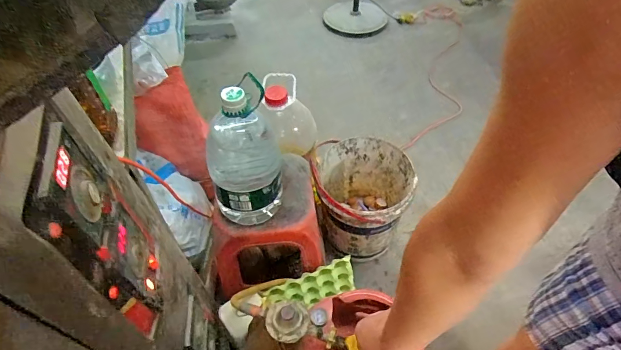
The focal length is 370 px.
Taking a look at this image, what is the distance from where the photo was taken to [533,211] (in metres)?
0.274

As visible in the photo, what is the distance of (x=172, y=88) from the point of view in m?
1.037

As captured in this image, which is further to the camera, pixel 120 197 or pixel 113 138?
pixel 113 138

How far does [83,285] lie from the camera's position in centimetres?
35.7

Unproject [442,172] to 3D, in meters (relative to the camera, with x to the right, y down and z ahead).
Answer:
(0.586, -0.009, 1.635)

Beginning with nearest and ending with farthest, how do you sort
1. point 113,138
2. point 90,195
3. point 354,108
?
point 90,195, point 113,138, point 354,108

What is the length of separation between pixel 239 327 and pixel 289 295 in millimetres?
197

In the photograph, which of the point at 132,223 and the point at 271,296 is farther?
the point at 271,296

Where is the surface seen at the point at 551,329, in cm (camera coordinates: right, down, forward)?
(38.9, 24.9, 59.3)

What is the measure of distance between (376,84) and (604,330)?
175.3 cm

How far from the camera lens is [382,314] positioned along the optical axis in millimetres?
628

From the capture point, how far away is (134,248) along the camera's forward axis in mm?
476

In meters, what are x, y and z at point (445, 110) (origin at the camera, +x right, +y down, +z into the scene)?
(0.734, -0.352, 2.004)

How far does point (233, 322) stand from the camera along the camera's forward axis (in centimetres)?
91.6

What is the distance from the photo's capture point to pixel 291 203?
102.4cm

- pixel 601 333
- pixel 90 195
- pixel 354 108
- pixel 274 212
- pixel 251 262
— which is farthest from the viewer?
pixel 354 108

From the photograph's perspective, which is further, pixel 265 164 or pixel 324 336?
pixel 265 164

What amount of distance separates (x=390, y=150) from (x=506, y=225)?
1.025 m

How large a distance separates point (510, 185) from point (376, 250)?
1.140m

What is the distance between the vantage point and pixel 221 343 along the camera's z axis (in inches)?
40.96

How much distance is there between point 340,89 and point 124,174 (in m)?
1.721

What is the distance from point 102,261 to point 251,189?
46.3cm

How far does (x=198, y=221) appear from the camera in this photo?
111.8cm
